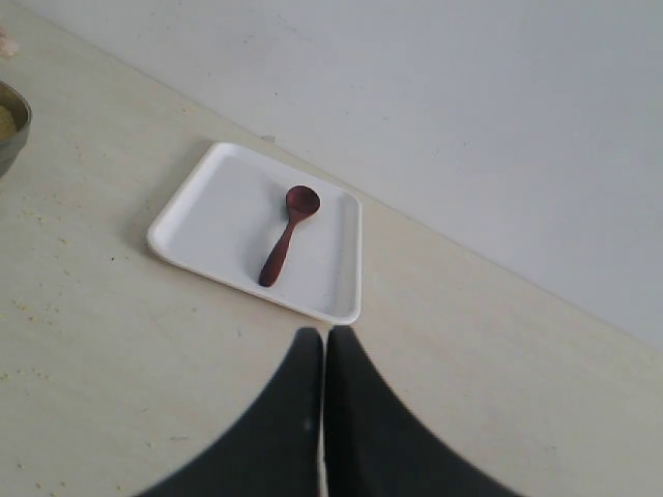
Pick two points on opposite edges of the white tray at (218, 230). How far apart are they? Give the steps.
Real size ≈ 19.4 cm
Edges: (176, 193), (360, 264)
Size in the image = sqrt((360 - 176)^2 + (264 - 193)^2) = 197 px
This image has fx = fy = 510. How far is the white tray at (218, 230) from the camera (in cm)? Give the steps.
Depth = focal length * real size / size in the image = 510 * 19.4 / 197 = 50.2 cm
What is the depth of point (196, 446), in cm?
30.4
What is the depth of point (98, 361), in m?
0.323
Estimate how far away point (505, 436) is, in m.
0.422
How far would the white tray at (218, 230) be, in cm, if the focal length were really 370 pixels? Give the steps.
Depth = focal length * real size / size in the image = 370 * 19.4 / 197 = 36.4 cm
